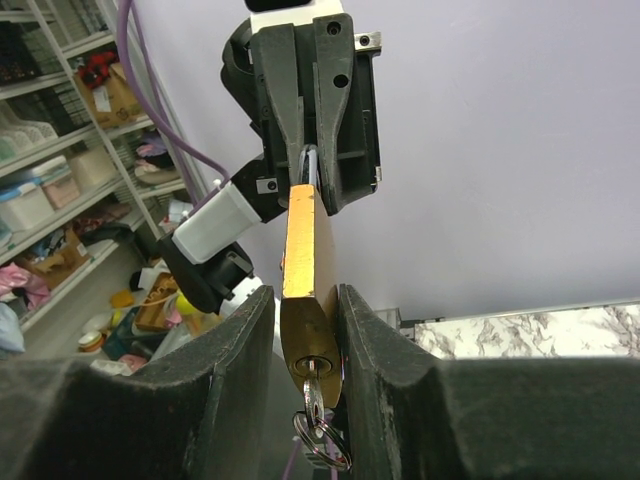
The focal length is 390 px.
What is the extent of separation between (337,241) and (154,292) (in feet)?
5.629

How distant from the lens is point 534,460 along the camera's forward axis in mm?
29

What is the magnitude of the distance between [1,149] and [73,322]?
102.4 cm

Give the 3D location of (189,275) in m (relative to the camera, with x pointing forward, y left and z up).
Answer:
(0.519, 0.176, -0.044)

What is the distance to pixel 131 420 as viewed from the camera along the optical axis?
42 mm

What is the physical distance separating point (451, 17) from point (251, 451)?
614 mm

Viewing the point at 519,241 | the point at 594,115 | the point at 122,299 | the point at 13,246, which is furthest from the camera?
the point at 122,299

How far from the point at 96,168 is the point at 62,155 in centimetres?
18.4

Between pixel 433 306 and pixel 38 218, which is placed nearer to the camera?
pixel 433 306

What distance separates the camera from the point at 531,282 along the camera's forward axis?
74.3 centimetres

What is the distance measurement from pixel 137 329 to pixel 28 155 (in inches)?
39.69

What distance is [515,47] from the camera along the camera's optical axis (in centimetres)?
55.1

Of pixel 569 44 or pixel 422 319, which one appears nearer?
pixel 569 44

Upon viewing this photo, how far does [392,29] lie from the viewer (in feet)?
1.851

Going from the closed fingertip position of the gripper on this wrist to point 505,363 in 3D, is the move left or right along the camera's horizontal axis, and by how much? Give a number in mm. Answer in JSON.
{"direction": "right", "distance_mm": 22}

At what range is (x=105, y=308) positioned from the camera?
2.487 meters

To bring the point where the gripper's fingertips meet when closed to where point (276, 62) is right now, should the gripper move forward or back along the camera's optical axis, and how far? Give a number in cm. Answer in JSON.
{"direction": "forward", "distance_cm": 6.3}

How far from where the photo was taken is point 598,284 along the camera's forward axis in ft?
2.368

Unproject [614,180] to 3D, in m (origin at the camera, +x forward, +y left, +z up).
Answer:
(0.624, -0.469, 0.099)

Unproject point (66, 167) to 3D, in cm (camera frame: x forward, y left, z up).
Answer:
(204.1, 134.6, 39.2)

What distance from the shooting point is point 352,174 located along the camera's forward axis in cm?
22.6

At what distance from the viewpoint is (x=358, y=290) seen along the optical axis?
82.7cm

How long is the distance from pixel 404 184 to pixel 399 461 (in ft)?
2.183

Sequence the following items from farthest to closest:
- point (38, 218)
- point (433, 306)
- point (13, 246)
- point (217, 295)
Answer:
point (38, 218)
point (13, 246)
point (433, 306)
point (217, 295)

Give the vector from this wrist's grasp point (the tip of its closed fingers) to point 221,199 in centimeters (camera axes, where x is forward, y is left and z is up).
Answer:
(27.8, 10.4, 6.6)

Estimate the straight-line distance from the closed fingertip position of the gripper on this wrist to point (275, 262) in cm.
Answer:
68.2

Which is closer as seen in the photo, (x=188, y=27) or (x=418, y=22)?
(x=418, y=22)
